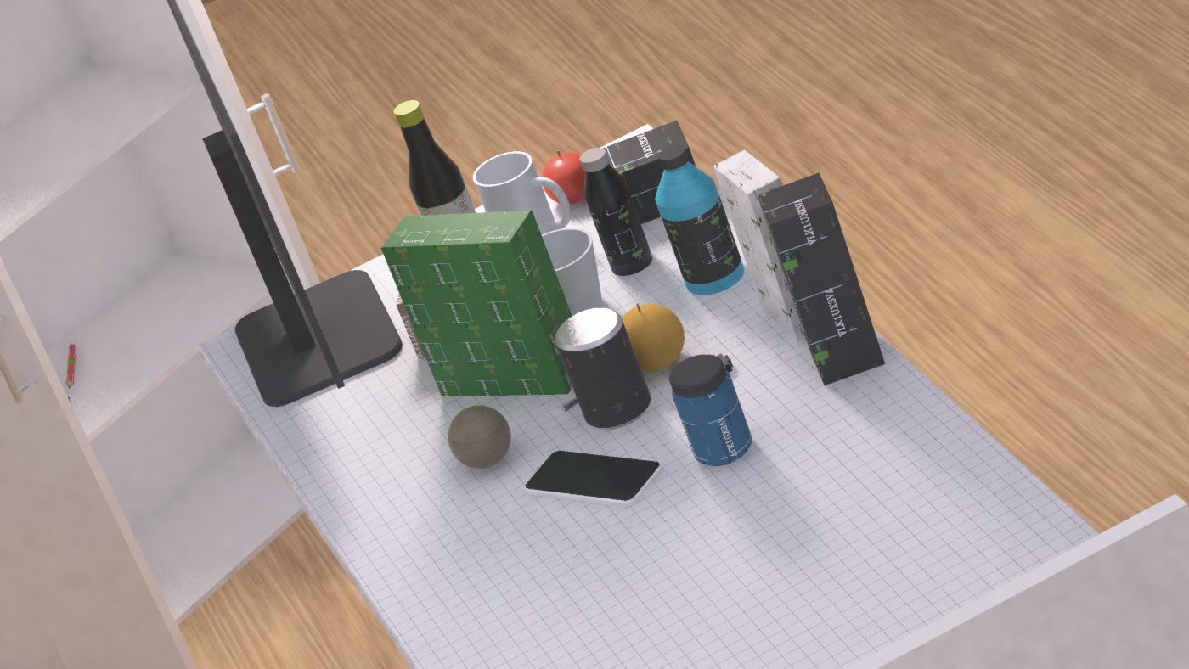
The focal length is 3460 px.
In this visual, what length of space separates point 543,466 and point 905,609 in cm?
52.2

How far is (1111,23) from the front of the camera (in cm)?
531.1

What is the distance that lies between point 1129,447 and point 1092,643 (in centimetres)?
141.4

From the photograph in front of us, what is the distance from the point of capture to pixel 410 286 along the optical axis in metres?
3.708

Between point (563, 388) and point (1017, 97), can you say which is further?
point (1017, 97)

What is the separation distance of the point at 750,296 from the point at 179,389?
1.445 metres

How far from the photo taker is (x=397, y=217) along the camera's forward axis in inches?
216.89

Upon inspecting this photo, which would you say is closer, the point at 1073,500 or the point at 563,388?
the point at 563,388

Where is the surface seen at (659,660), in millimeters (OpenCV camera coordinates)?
(62, 309, 3276)

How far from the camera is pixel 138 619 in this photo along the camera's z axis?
439.2 centimetres

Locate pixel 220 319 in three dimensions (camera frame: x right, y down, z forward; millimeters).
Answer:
(-511, -20, 4722)

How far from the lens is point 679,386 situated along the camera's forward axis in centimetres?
346.6

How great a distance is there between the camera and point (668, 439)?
3.583 metres

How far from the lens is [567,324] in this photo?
3.618m

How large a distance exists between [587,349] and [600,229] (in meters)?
0.314

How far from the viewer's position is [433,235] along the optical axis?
3676 mm

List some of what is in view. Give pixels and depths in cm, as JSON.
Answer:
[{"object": "bottle", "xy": [696, 225], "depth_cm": 374.6}, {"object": "can", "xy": [603, 368], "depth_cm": 358.7}]

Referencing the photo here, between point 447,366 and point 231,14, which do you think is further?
point 231,14
